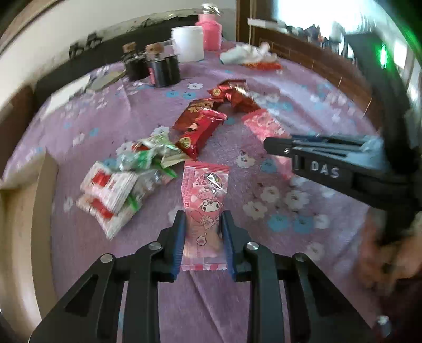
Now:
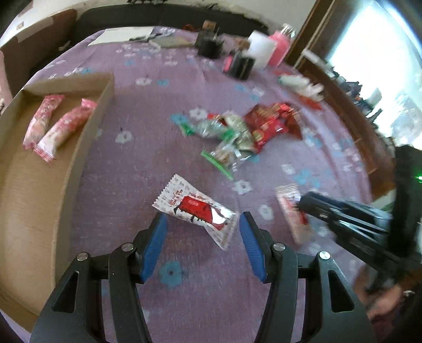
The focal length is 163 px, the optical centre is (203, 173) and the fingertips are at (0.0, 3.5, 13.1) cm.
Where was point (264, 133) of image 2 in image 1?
[192, 135]
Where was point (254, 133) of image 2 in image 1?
[181, 141]
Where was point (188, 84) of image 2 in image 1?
[115, 121]
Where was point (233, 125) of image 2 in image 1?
[152, 145]
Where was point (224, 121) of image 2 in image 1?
[144, 145]
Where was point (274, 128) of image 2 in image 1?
[207, 122]
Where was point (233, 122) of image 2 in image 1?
[151, 142]
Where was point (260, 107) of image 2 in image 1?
[192, 104]
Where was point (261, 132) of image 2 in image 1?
[189, 135]
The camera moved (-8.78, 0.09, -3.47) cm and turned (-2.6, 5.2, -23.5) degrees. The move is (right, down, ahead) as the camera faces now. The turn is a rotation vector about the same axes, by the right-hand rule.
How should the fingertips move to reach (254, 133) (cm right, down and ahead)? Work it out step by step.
Same point in image 1: (181, 141)
Lens distortion: small
Without the rotation = (181, 141) rotated by (2.6, -5.2, 23.5) degrees = (182, 124)
Parallax in x = 182 - 254 = -72 px
Pixels from centre = 182 - 203 = -21 px
Depth = (focal length × move right - pixels from centre × move ahead) / parallax = (163 × (-8.78) - (-21) × (-3.47)) / (-72) = (-1431.14 - 72.87) / (-72) = -1504.01 / (-72) = 20.9 cm
Right of the camera ≈ 6.8 cm
Down from the camera ≈ -5.4 cm
From the fingertips = (right, down, depth) - fingertips = (6.8, -5.4, 20.9) - (0.0, 3.5, 13.1) = (6.8, -8.9, 7.8) cm
Between the fingers? no
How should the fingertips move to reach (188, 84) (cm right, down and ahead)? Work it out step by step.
Same point in image 1: (115, 121)
Lens distortion: too large to triangulate
Estimated depth ≈ 24.4 cm
Right of the camera ≈ -2.5 cm
Down from the camera ≈ -14.9 cm
From the fingertips = (right, down, depth) - fingertips = (-2.5, -14.9, 24.4) - (0.0, 3.5, 13.1) = (-2.5, -18.4, 11.3) cm
Between the fingers? no
